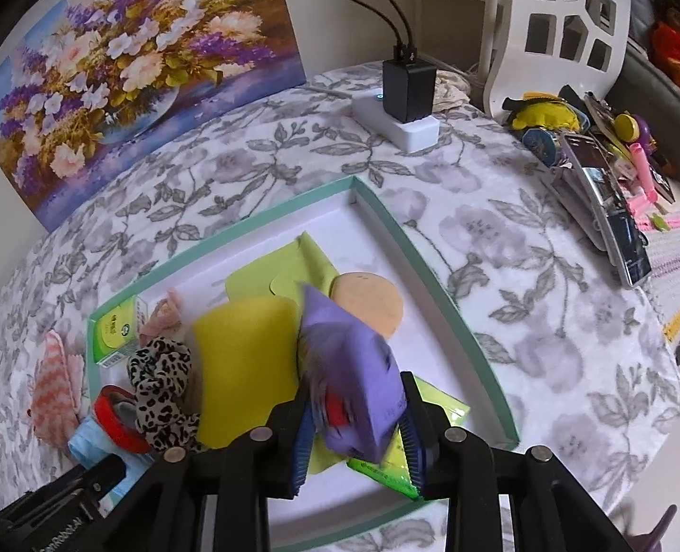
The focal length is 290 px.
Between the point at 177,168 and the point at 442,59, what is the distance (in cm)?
54.7

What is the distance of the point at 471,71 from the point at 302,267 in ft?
1.877

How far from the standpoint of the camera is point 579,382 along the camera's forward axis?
6.03 inches

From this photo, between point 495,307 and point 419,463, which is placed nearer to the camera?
point 419,463

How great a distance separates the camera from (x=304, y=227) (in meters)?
0.251

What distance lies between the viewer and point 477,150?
287 mm

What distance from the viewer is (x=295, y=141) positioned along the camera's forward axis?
1.068ft

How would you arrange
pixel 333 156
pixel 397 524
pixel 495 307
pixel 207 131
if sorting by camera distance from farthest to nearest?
1. pixel 207 131
2. pixel 333 156
3. pixel 495 307
4. pixel 397 524

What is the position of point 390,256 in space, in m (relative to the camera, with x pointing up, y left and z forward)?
(0.015, -0.039, 0.223)

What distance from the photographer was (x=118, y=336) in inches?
7.71

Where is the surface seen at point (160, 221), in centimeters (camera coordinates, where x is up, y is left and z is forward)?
(6.9, 21.3, 29.6)

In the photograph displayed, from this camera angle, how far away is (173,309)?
0.654ft

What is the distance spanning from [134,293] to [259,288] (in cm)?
12.7

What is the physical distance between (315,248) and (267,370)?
101 mm

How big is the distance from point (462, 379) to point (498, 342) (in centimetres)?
4.1

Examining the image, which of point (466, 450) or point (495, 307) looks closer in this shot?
point (466, 450)

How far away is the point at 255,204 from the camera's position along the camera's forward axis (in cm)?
27.9

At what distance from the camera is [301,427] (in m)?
0.080

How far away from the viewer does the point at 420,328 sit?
19.3 cm

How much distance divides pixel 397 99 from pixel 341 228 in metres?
0.155

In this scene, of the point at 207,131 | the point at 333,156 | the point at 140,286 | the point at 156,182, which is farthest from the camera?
the point at 207,131

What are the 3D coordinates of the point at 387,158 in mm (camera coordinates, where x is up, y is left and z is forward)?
(125, -48, 290)

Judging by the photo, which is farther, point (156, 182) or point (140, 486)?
point (156, 182)
